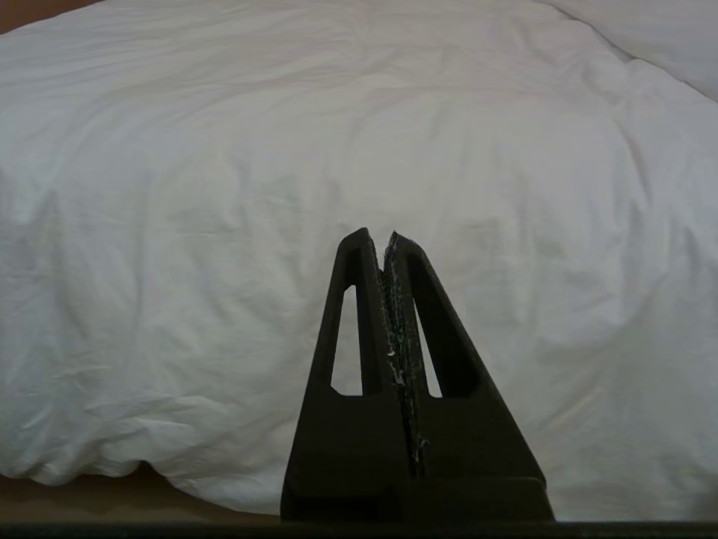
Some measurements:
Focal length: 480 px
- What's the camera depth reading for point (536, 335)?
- ~463mm
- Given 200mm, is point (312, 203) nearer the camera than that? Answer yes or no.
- no
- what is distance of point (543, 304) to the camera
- ~461mm
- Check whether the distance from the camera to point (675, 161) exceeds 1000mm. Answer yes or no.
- no
